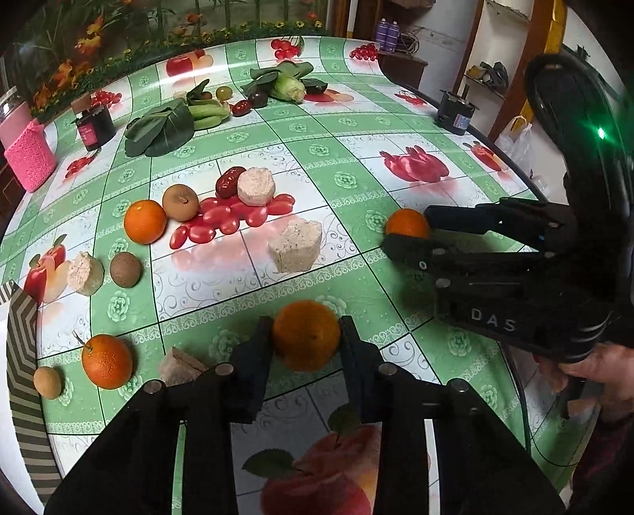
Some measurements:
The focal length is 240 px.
**Question:** Reading the image from left to right, which do you come to first, the brown round fruit seen at (179, 199) or the orange seen at (307, 333)?
**Answer:** The brown round fruit.

**Question:** Suppose I rotate this shot 90° clockwise to make it portrait. Will the tangerine seen at (408, 222) sit lower or higher in the frame than the brown round fruit seen at (179, 199)?
**Answer:** Lower.

**Question:** If a laser pointer held at the orange seen at (307, 333) put its dot on the tangerine seen at (408, 222), in which direction across the image was it shining, right or left?
**Answer:** Right.

**Question:** Suppose someone insists the orange seen at (307, 333) is not farther from the camera than the tangerine seen at (408, 222). Are they wrong or right?
**Answer:** Right.

